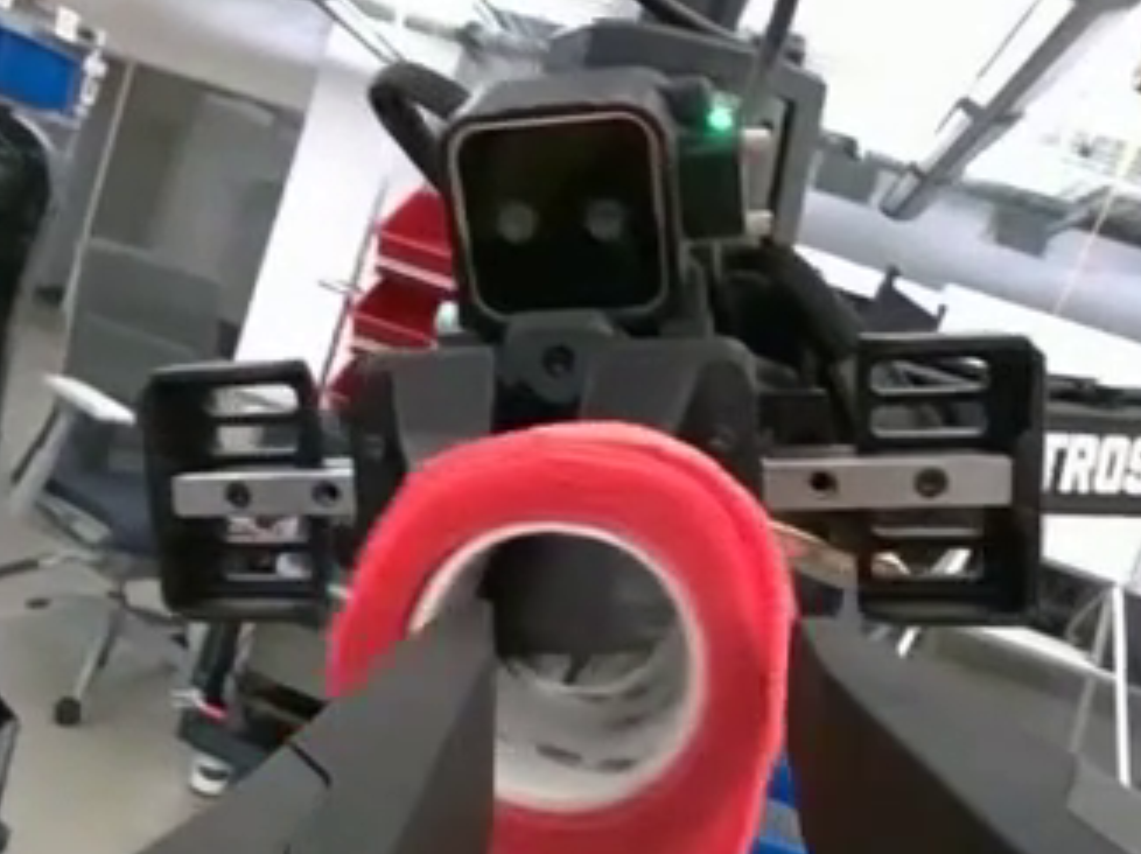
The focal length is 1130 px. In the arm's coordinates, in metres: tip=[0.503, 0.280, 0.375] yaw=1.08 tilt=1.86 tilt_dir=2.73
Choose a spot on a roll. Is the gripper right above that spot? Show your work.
Roll: at (589, 652)
Spot straight below the gripper: (617, 773)
Offset right in the picture ≈ -0.004 m
Offset up in the picture ≈ 0.014 m
Picture right, in the arm's axes = (cos(yaw), sin(yaw)) = (cos(1.08), sin(1.08)) = (0.471, 0.882)
Picture up, in the arm's axes = (-sin(yaw), cos(yaw)) = (-0.882, 0.471)
Move = offset right × picture right + offset up × picture up = -0.004 × (0.471, 0.882) + 0.014 × (-0.882, 0.471) = (-0.014, 0.003) m
New position = tip + move = (0.503, 0.280) + (-0.014, 0.003) = (0.489, 0.283) m
Length of the move = √((-0.014)² + 0.003²) = 0.014 m
Lined up (within 0.02 m)? 0.014 < 0.02, so yes
